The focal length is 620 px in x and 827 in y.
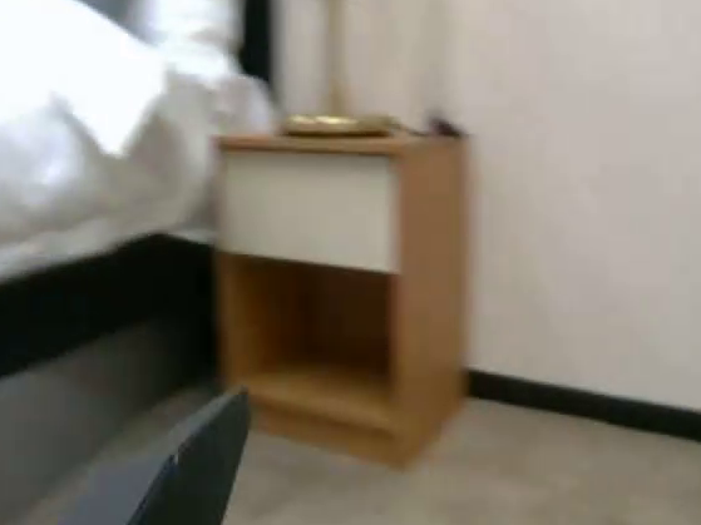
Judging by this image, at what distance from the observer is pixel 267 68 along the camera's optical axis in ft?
4.845

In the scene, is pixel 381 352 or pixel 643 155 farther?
pixel 381 352

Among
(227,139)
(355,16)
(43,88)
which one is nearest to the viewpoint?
(43,88)

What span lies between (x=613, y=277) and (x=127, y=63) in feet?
2.918

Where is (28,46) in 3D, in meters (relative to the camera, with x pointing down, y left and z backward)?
(-0.231, 0.458, -0.992)

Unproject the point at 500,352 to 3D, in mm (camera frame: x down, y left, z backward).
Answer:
(147, -327, -1301)

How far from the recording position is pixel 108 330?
115.2 cm

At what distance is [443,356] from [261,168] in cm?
43.5

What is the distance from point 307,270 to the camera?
1.445m

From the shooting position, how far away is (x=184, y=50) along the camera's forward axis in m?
1.316

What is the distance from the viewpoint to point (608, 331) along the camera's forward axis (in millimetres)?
1175

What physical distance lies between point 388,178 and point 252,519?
46.2cm

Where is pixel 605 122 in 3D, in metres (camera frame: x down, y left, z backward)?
(-0.203, -0.488, -1.137)

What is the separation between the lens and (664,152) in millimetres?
1085

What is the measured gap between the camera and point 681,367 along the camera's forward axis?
110.6cm

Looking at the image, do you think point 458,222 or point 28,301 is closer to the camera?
point 28,301

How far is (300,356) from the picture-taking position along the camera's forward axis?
141.1 centimetres

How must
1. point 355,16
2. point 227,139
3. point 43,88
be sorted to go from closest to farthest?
point 43,88
point 227,139
point 355,16

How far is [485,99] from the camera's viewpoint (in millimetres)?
1257

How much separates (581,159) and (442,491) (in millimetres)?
555

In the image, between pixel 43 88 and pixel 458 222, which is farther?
pixel 458 222

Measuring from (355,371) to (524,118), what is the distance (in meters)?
0.524

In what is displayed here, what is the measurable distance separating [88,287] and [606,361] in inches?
37.63
